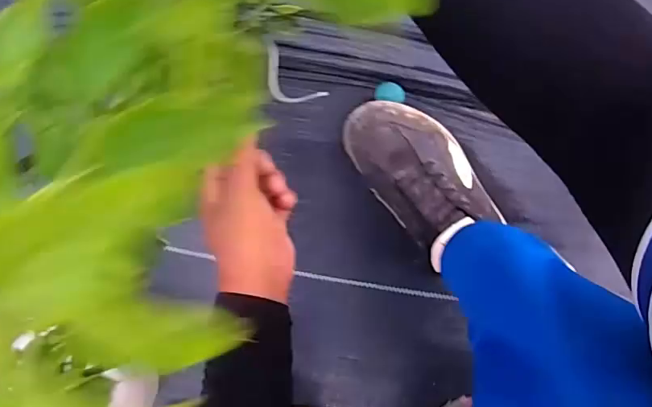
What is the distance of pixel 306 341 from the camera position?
639mm

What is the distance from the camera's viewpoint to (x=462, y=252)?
323 millimetres

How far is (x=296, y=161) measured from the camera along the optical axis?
0.606 metres

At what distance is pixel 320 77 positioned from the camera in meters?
0.508

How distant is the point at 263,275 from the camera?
35.4 centimetres
